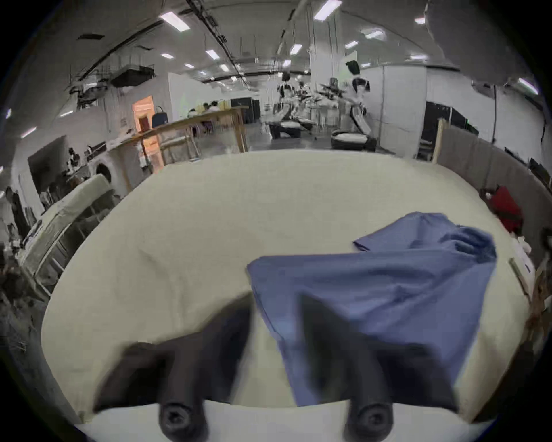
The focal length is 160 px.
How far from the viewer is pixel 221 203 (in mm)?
404

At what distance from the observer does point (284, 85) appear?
8.458 ft

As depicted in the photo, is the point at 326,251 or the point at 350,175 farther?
the point at 350,175

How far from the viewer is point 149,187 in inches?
23.58

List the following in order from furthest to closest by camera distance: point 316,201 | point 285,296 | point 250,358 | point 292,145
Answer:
point 292,145, point 316,201, point 285,296, point 250,358

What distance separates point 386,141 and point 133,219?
11.998ft

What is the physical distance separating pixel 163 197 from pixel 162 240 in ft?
0.840

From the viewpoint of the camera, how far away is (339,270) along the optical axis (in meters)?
0.207

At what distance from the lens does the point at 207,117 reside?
4.034 ft

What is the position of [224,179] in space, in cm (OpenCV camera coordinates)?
(-17.7, -14.3, 53.2)

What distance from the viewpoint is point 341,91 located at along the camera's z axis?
1.576 meters

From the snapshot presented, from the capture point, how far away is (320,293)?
7.61 inches

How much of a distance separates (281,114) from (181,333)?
3.798 metres

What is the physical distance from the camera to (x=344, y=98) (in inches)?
68.12

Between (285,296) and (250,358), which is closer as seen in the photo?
(250,358)

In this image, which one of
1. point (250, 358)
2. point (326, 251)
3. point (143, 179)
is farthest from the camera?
point (143, 179)

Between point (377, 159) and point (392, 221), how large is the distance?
52.2 cm

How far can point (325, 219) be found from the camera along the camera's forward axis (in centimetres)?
32.3

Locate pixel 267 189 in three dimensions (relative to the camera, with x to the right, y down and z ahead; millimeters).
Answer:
(-24, -90, 448)

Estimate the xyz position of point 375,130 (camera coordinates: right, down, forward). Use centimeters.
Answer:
(204.6, -187.4, 262.6)

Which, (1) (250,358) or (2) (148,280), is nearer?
(1) (250,358)

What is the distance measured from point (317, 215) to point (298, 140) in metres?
3.163

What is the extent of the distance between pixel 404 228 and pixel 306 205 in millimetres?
225
